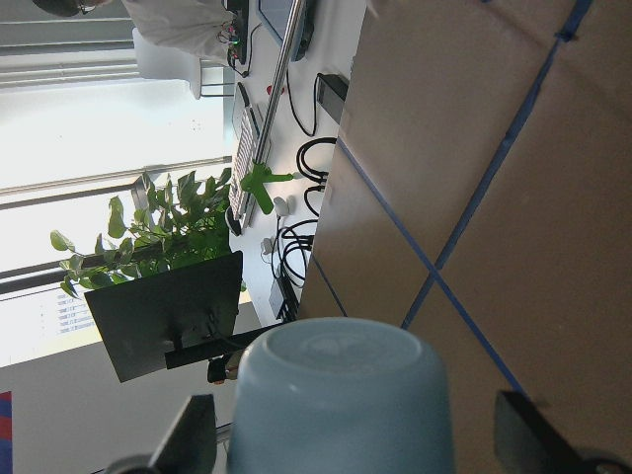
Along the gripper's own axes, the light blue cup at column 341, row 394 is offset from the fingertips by six millimetres to the left, twenty-five millimetres up and forty-six millimetres back.
